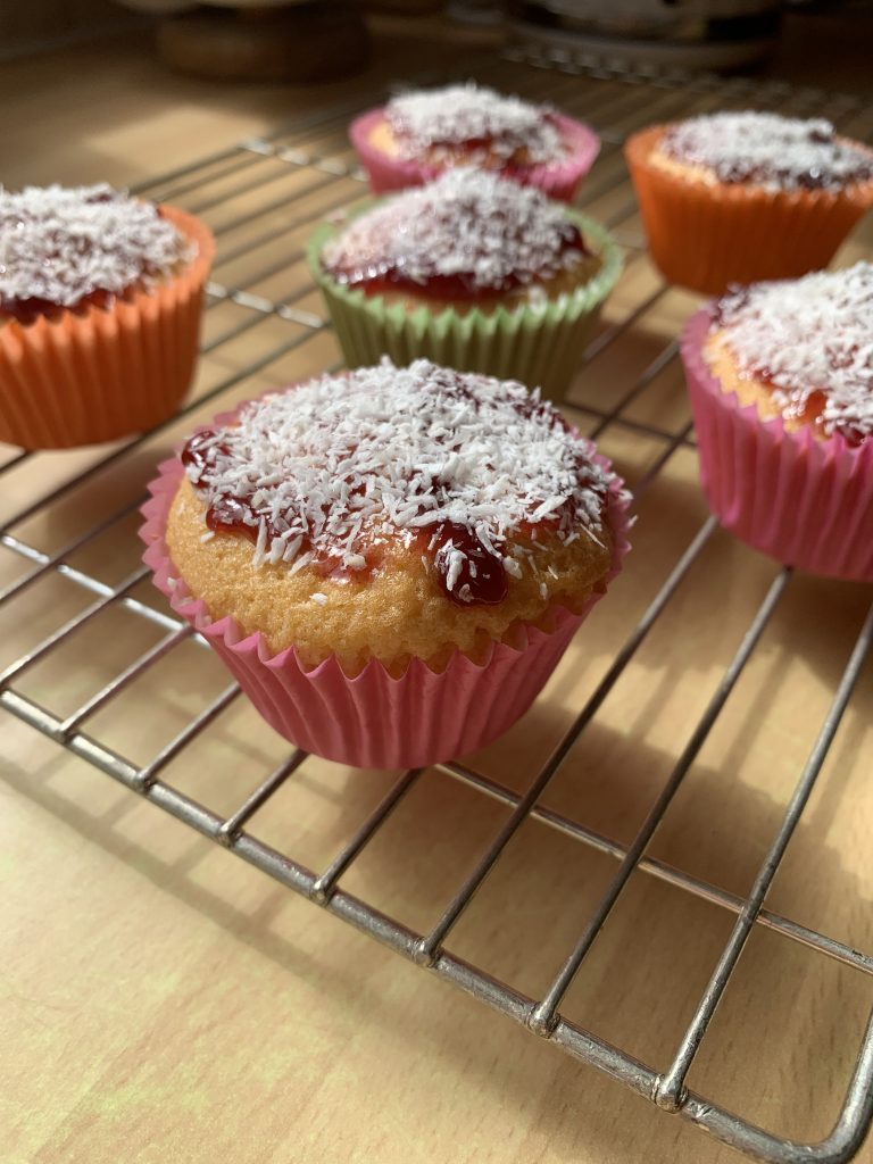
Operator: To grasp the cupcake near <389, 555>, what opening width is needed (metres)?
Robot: It measures about 0.072 m.
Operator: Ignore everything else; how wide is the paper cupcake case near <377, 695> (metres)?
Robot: It measures about 0.059 m.
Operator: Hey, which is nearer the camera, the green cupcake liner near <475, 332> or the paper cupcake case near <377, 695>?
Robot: Going with the paper cupcake case.
